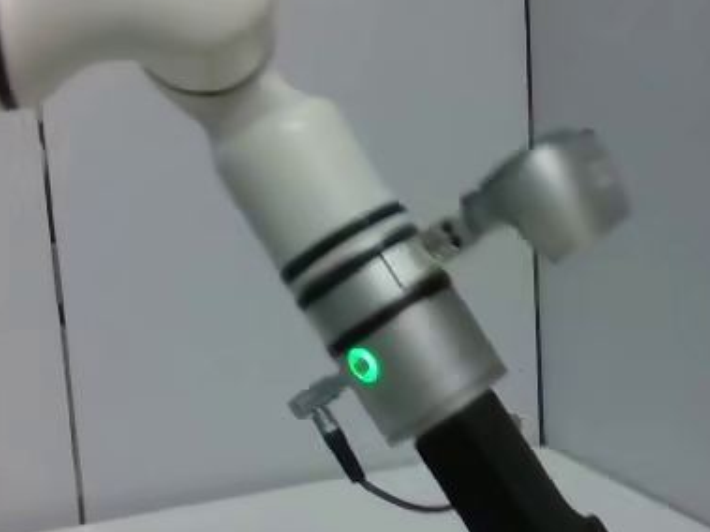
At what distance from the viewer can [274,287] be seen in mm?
929

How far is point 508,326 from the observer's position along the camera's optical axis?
0.995 m

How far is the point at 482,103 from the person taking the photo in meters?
0.962

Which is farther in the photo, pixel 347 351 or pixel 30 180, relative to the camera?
pixel 30 180

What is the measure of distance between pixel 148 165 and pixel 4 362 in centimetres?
18.3

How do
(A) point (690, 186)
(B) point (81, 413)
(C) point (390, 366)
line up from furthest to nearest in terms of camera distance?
(B) point (81, 413)
(A) point (690, 186)
(C) point (390, 366)

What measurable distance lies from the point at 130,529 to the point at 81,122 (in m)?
0.309

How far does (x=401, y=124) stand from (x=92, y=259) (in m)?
0.269

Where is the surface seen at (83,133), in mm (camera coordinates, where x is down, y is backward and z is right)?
(-98, -872, -201)

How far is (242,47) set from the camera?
0.433 meters

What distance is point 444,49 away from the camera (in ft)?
3.108

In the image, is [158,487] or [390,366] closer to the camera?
[390,366]

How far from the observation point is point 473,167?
967 millimetres

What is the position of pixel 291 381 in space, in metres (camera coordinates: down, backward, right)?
(0.096, -0.943, -0.053)

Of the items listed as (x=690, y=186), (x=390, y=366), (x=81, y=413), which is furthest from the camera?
(x=81, y=413)

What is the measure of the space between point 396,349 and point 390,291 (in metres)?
0.022

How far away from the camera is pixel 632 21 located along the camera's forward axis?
83.2 cm

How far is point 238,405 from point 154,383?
0.231 ft

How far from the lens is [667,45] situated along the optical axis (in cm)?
79.3

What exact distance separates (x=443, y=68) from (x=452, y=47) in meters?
0.019

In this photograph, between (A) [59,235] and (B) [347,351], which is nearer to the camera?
(B) [347,351]

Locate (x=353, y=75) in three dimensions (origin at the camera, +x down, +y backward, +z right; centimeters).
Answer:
(-15.4, -92.7, -0.1)

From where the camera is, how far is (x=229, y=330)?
923 millimetres
